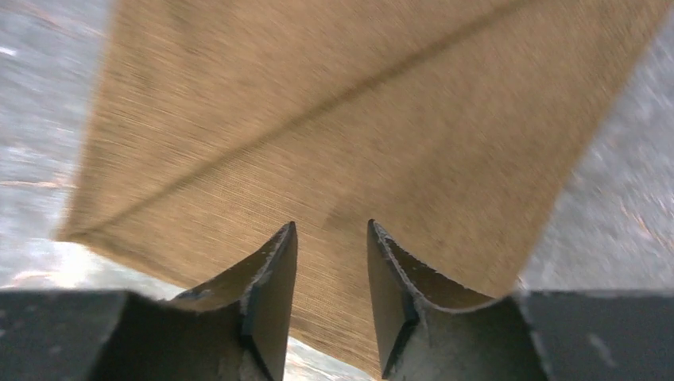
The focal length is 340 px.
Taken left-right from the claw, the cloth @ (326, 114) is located 0.3 cm left.
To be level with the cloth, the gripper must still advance 6.0 cm.
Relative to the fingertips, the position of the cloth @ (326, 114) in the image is higher.
